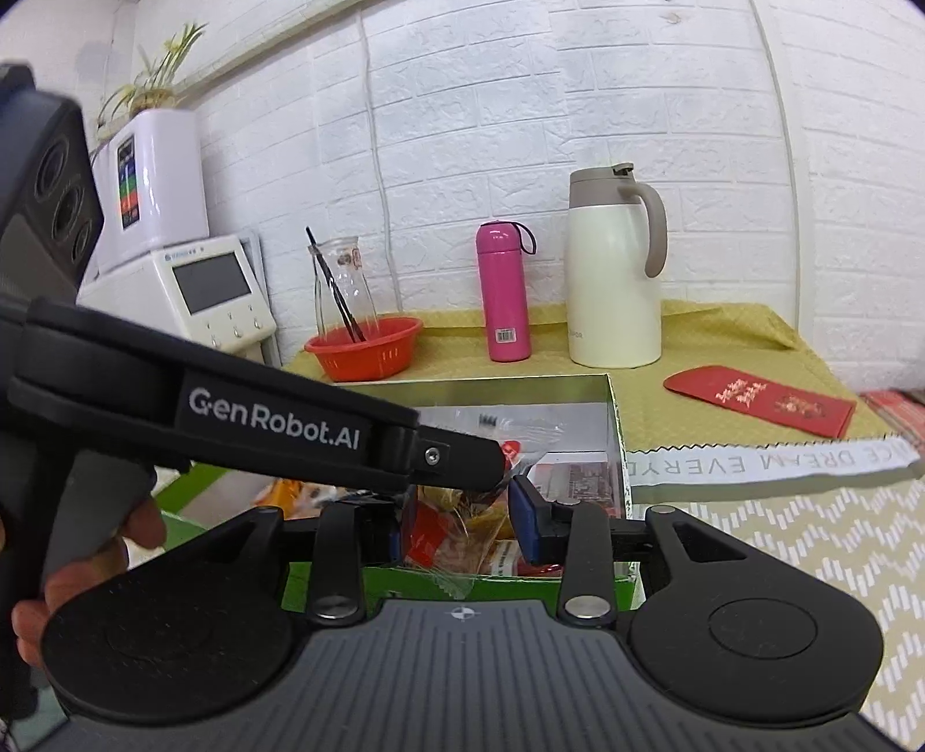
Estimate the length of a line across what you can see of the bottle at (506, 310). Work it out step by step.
True span ≈ 19.8 cm
Edge pixels: (506, 221), (506, 361)
Apparent span = 361 - 221 = 140 px
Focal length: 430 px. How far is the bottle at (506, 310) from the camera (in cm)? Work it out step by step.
Distance from the camera = focal length · true span / apparent span = 430 · 19.8 / 140 = 60.8 cm
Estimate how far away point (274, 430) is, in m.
0.066
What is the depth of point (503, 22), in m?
0.508
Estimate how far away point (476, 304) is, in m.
0.687
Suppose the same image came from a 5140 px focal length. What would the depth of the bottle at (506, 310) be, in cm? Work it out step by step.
Distance from the camera = focal length · true span / apparent span = 5140 · 19.8 / 140 = 726.9 cm
